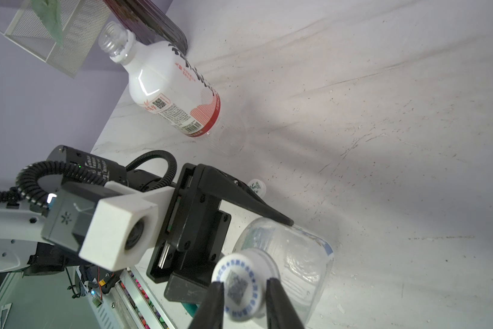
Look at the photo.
the white-wrapped bottle near (x=168, y=88) up/down from approach axis (gripper frame) (m): 0.07 up
the white-wrapped bottle near (x=168, y=88) lateral side: left
distance camera to the white-wrapped bottle near (x=168, y=88) (m): 0.21
